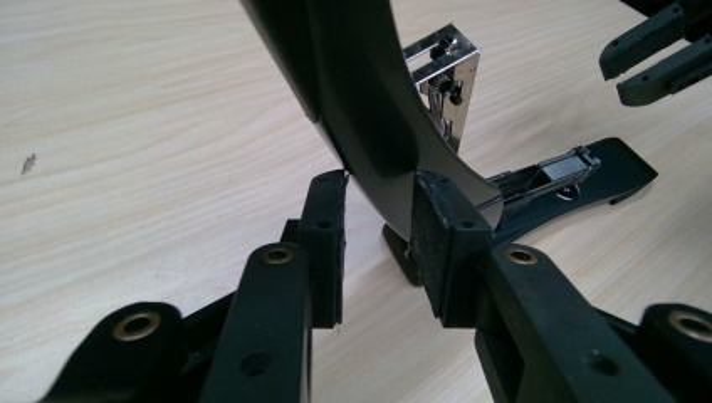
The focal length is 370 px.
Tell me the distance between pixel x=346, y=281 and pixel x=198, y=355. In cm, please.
15
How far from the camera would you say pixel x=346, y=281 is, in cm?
21
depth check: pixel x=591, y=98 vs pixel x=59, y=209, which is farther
pixel x=591, y=98
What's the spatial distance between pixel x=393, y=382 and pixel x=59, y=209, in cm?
21
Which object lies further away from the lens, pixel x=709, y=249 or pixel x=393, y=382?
pixel x=709, y=249
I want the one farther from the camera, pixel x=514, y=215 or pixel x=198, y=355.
pixel x=514, y=215
